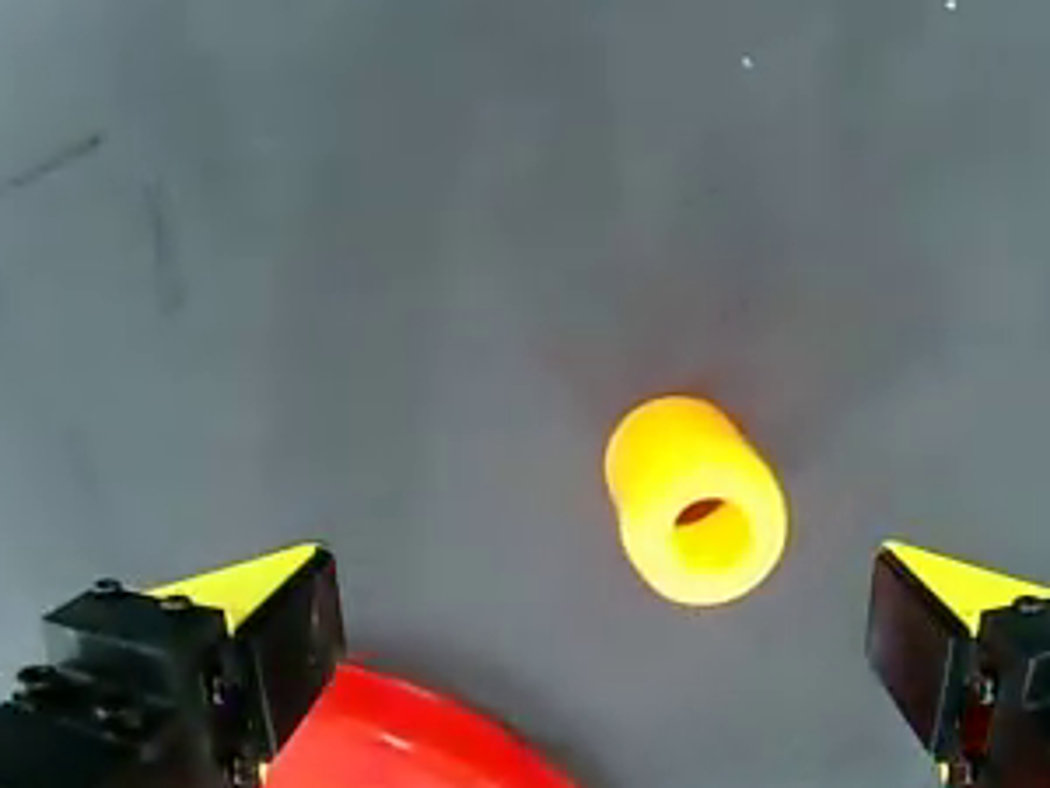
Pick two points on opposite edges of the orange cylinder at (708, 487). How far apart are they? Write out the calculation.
True size ≈ 2.7 cm
Edge pixels: (629, 547), (755, 453)
Size in the image = √((755 − 629)² + (547 − 453)²) = 157 px
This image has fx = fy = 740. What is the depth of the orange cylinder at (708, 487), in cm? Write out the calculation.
Depth = focal length × true size / size in the image = 740 × 2.7 / 157 = 12.7 cm
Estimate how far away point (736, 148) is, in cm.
16.4
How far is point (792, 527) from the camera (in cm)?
16.6
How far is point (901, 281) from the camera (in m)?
0.166
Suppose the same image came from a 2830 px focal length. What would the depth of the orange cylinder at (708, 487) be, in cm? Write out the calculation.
Depth = focal length × true size / size in the image = 2830 × 2.7 / 157 = 48.7 cm
